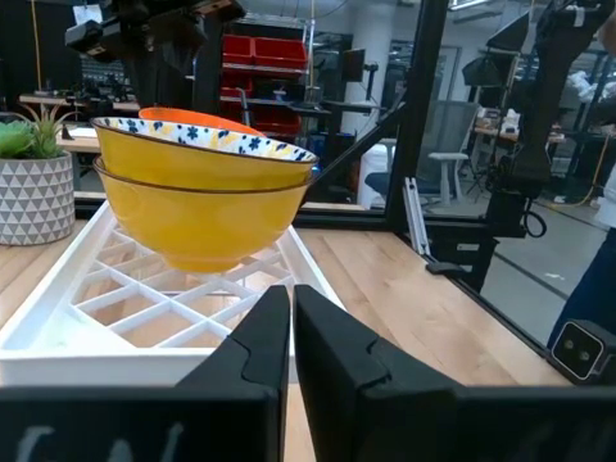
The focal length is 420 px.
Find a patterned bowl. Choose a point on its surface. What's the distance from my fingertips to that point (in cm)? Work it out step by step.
Where the fingertips would meet: at (293, 308), depth: about 11.0 cm
Patterned bowl: at (172, 154), depth: about 17.9 cm
Forward = object depth - fingertip depth = 17.9 - 11.0 = 6.9 cm
Right of the fingertips: about -4.6 cm
Down from the fingertips: about -5.4 cm
Total distance = sqrt(forward^2 + right^2 + down^2) = sqrt(6.9^2 + (-4.6)^2 + (-5.4)^2) = 9.9 cm
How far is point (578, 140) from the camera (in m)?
4.052
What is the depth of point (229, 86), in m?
4.617
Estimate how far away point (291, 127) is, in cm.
464.7
